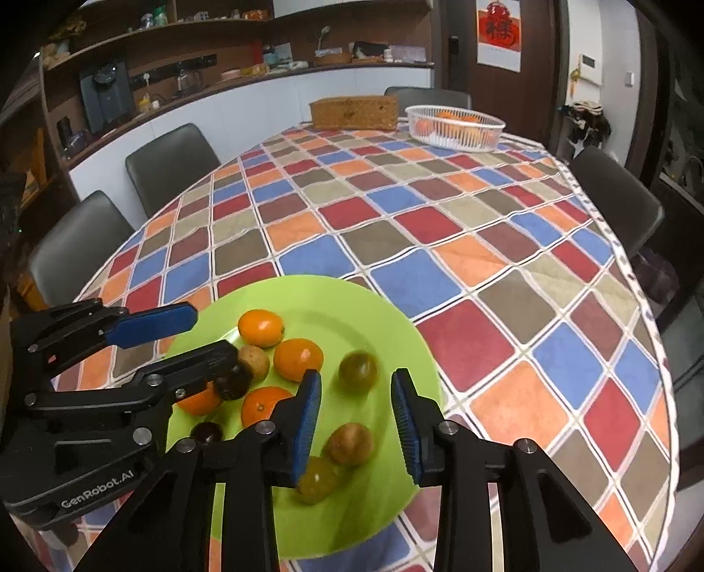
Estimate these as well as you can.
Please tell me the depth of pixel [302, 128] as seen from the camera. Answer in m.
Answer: 0.772 metres
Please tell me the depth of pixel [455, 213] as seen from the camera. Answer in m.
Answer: 0.333 metres
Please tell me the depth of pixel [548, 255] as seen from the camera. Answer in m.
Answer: 0.271 metres
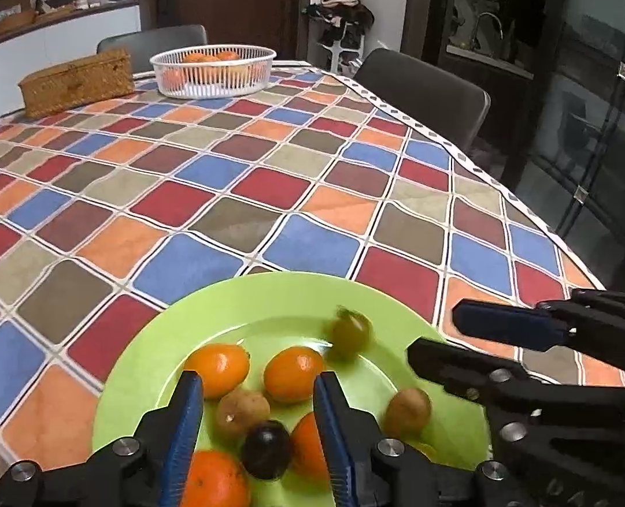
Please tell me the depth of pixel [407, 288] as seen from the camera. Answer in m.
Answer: 0.282 metres
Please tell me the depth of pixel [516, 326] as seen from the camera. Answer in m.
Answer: 0.141 metres
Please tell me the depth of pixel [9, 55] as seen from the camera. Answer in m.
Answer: 1.022 metres
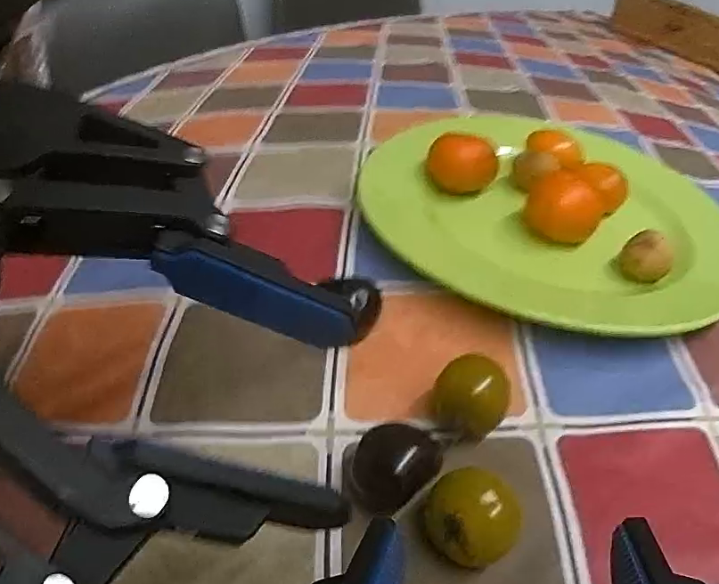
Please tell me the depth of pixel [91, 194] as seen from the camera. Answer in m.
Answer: 0.128 metres
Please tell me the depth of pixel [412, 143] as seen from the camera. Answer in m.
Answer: 0.328 metres
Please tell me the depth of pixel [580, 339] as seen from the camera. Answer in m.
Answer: 0.222 metres
